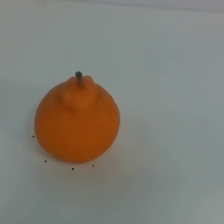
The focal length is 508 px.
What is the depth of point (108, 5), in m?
0.714
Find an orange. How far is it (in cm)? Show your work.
Position in the image: (77, 121)
Opposite edges: (47, 155), (104, 89)
Apparent size = √((104 - 47)² + (155 - 89)²) = 87 px
Actual size ≈ 8.3 cm
Distance = focal length · actual size / apparent size = 508 · 8.3 / 87 = 48.5 cm
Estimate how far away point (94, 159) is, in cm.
51.1
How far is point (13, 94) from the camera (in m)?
0.577
